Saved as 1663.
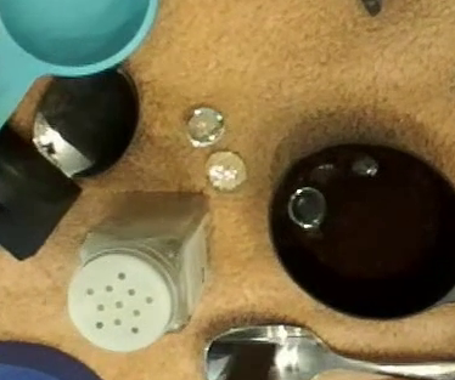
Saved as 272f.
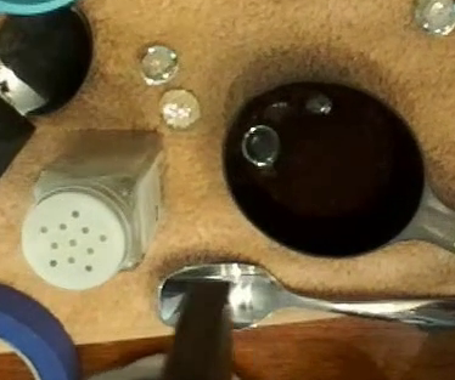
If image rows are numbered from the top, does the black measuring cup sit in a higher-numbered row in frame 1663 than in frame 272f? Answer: yes
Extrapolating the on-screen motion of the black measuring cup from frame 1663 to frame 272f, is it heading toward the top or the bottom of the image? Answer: the top
